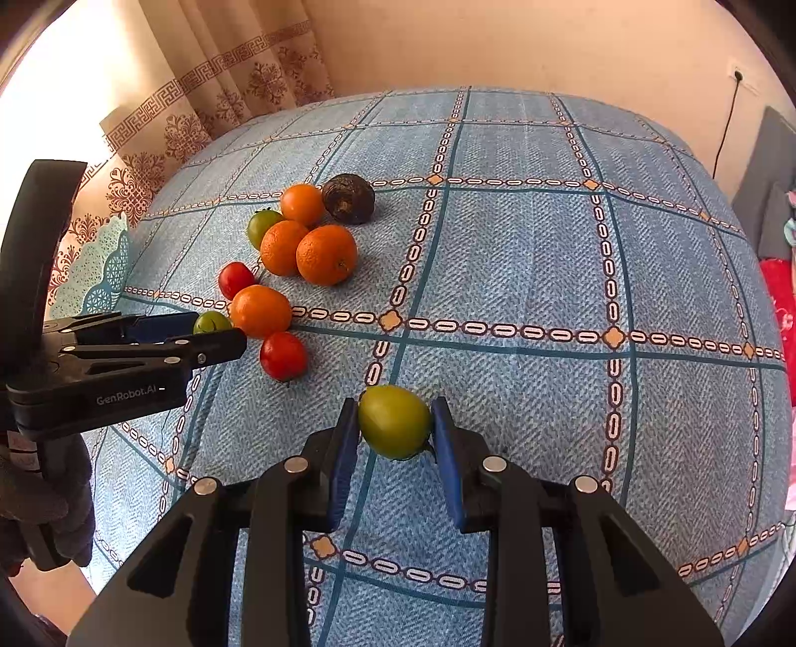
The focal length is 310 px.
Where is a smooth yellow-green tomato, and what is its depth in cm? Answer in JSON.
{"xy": [395, 422], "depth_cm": 10.4}
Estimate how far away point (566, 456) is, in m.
0.116
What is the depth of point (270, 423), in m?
0.159
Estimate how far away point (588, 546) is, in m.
0.041
